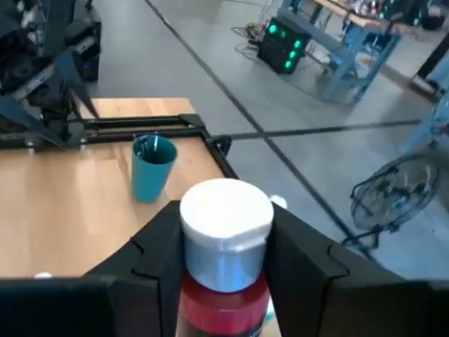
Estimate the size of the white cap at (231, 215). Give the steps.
True size ≈ 2.7 cm
Endpoints: (180, 215), (272, 215)
Size in pixels = 272 - 180 = 92 px
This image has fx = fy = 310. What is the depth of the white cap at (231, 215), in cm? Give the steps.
Depth = focal length · true size / size in pixels = 310 · 2.7 / 92 = 9.1 cm
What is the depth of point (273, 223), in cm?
8.9
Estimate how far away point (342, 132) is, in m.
2.890
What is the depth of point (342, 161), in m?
2.509
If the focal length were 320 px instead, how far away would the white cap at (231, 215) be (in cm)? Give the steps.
Depth = focal length · true size / size in pixels = 320 · 2.7 / 92 = 9.4 cm
